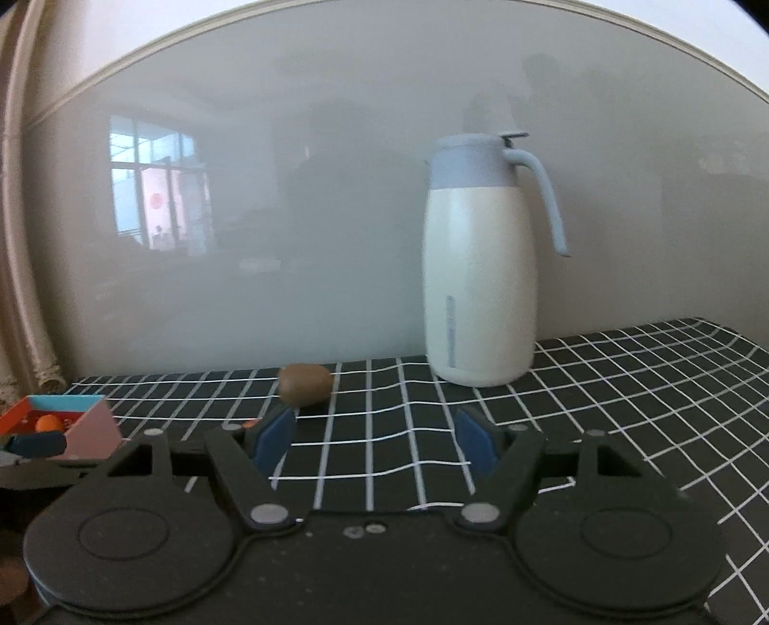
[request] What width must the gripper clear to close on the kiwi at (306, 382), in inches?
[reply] 2.3
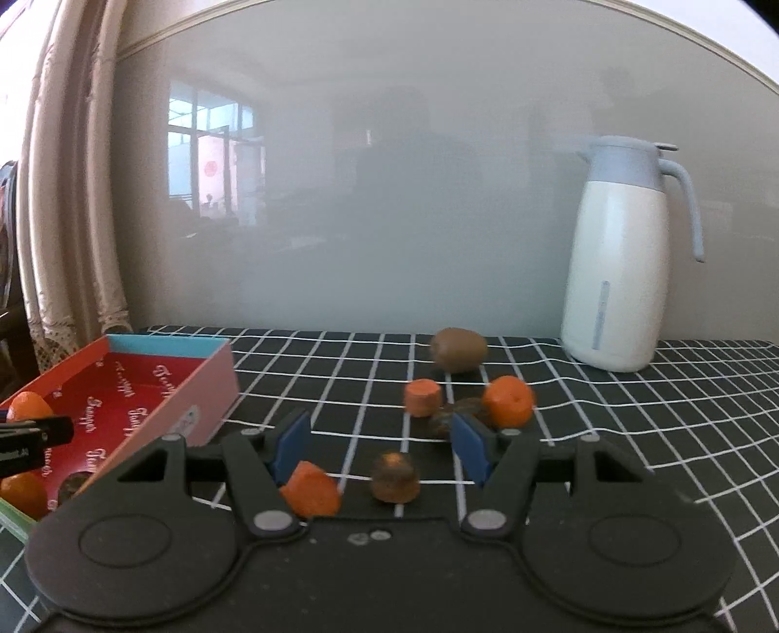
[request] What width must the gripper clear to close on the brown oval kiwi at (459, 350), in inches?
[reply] 2.3
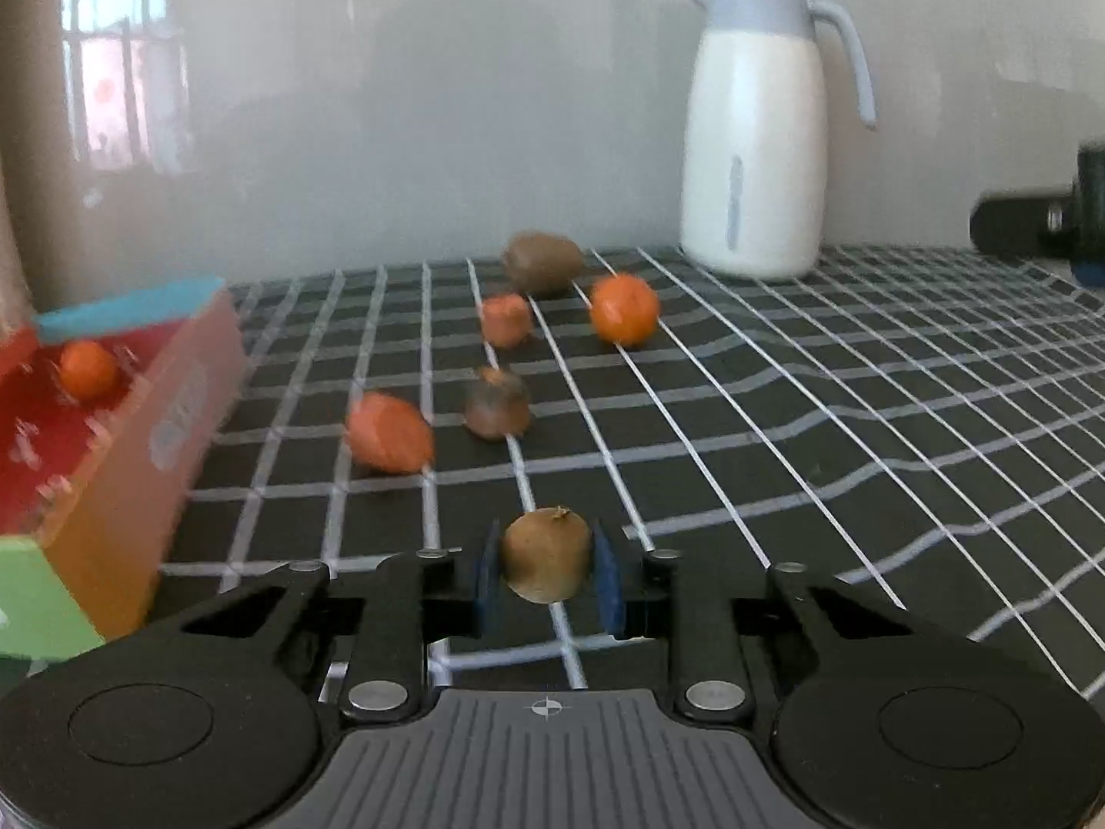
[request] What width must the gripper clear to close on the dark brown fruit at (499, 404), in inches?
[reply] 1.2
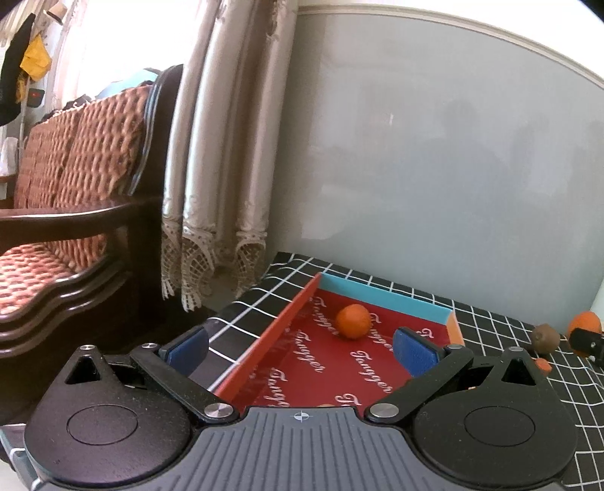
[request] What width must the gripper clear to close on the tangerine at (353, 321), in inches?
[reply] 1.6
